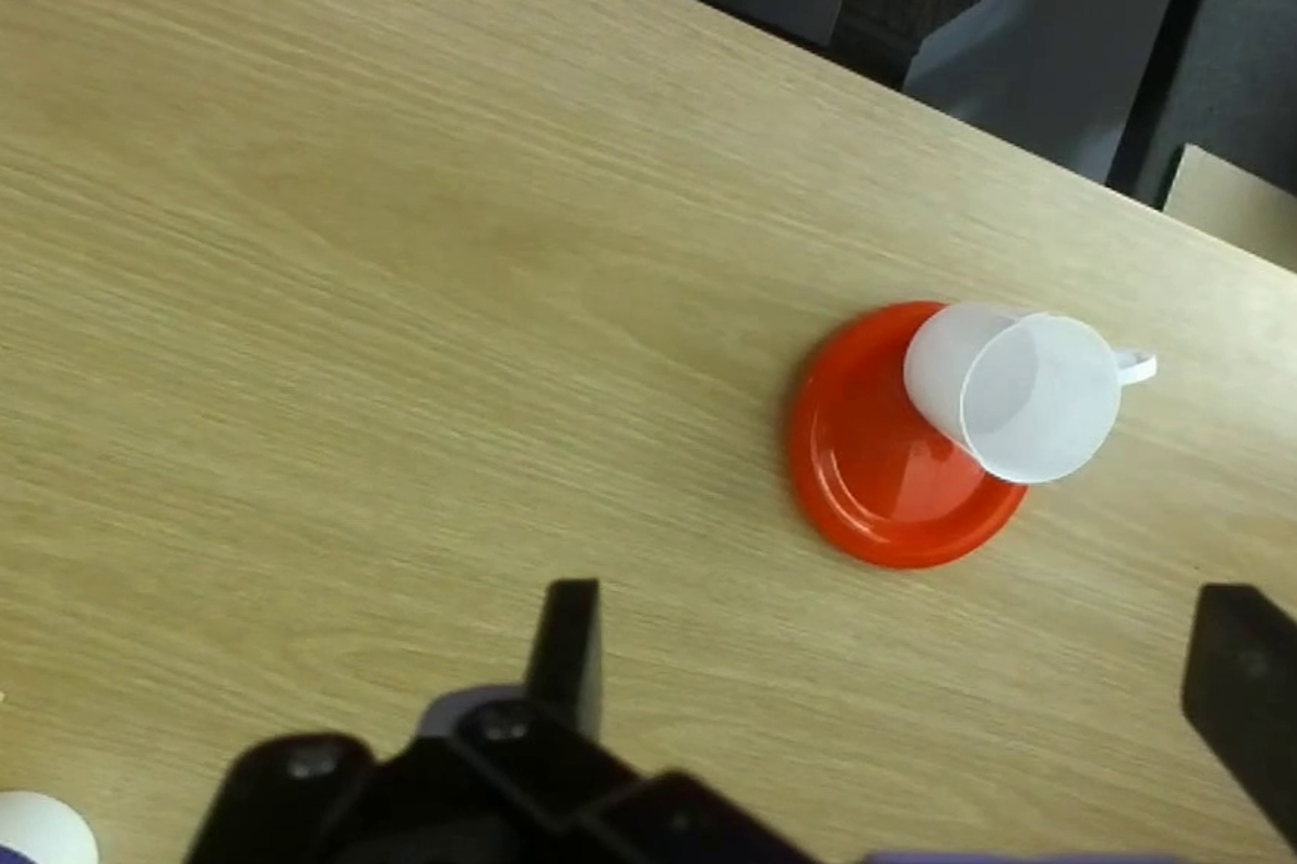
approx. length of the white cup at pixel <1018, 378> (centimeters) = 10.3
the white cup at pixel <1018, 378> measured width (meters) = 0.071
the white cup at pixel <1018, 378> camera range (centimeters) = 47.2
